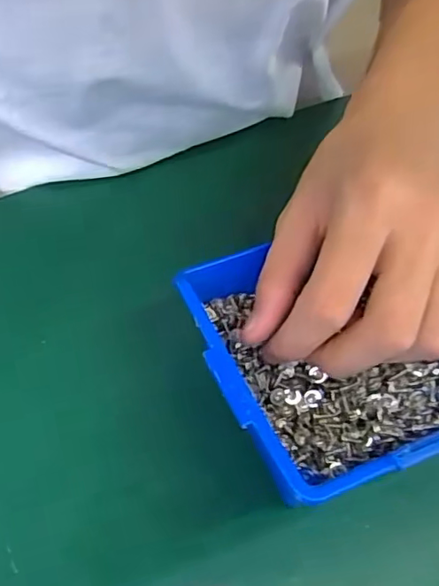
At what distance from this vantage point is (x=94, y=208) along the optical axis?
0.353 m

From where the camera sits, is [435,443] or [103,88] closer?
[435,443]

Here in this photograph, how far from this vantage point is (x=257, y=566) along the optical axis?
21.2cm

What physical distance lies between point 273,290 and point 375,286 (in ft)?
0.138

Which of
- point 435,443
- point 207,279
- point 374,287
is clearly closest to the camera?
point 435,443

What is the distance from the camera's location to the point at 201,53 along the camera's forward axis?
264mm

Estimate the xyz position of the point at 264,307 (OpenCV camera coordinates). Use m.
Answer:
(0.017, 0.008, 0.230)

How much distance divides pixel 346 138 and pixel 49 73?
0.431ft

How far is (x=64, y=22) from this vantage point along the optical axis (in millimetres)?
226

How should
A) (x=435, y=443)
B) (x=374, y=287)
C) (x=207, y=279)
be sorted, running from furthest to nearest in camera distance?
(x=207, y=279)
(x=374, y=287)
(x=435, y=443)

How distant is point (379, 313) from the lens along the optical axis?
20.1 cm

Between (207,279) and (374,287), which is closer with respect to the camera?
(374,287)

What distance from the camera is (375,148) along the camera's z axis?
0.225 m

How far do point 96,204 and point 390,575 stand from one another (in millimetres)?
266

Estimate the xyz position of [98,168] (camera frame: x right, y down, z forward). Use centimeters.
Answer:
(-7.6, -7.2, 34.0)

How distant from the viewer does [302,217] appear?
9.41 inches

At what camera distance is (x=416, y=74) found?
0.911 feet

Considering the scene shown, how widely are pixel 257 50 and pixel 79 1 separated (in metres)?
0.095

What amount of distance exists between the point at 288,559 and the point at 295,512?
20mm

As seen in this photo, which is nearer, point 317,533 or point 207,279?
point 317,533

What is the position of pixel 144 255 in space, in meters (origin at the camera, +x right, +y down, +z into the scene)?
(-0.048, -0.020, 0.341)

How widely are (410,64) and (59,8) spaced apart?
16.1 centimetres

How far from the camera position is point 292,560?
0.215m
